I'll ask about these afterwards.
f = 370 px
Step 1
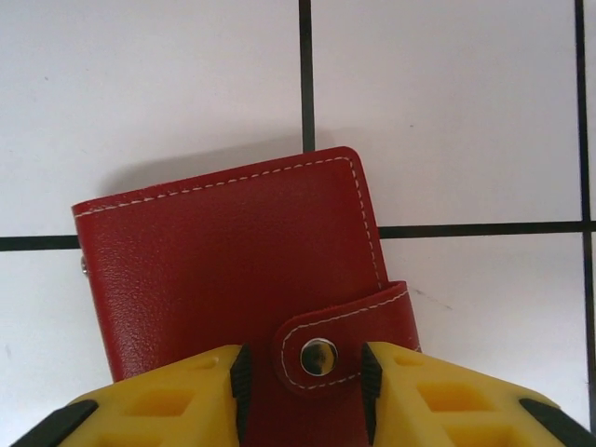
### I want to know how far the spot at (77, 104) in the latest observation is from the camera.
Roughly 10.5 cm

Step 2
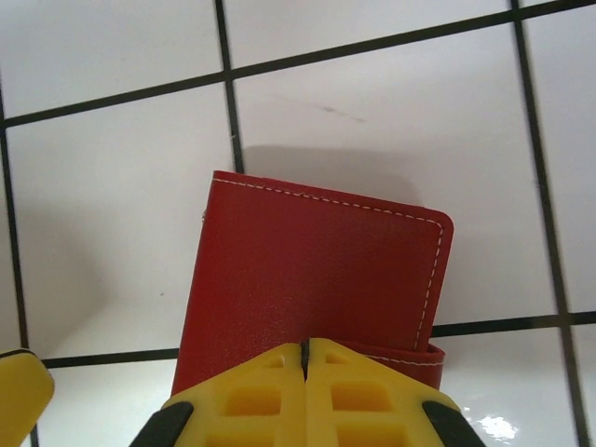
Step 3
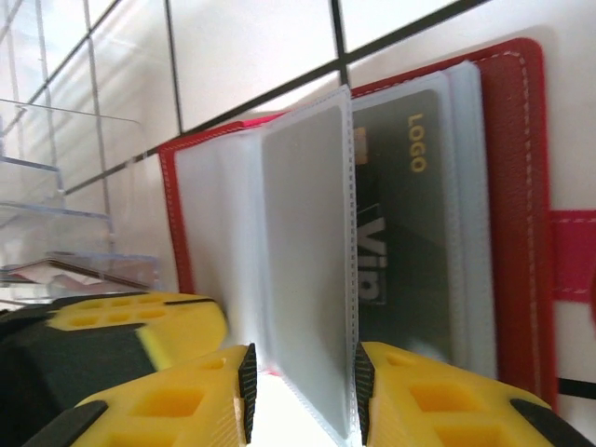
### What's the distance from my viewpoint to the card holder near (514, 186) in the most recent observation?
Roughly 9.0 cm

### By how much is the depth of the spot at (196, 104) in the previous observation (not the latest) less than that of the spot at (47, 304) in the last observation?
2.2 cm

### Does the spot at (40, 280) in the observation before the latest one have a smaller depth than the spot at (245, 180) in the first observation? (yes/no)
No

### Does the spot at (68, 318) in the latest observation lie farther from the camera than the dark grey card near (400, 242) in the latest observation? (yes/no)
Yes

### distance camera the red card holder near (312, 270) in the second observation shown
Roughly 10.7 cm

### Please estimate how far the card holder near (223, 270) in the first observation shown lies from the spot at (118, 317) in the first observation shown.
Roughly 2.8 cm

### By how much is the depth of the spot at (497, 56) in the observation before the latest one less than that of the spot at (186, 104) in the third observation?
6.3 cm

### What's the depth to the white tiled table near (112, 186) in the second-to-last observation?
Roughly 14.3 cm

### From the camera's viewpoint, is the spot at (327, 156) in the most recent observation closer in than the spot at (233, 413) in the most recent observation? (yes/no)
No

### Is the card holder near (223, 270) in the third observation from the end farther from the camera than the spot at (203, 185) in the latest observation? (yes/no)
No

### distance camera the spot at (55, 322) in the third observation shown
Roughly 13.5 cm

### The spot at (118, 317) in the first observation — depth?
Roughly 9.1 cm

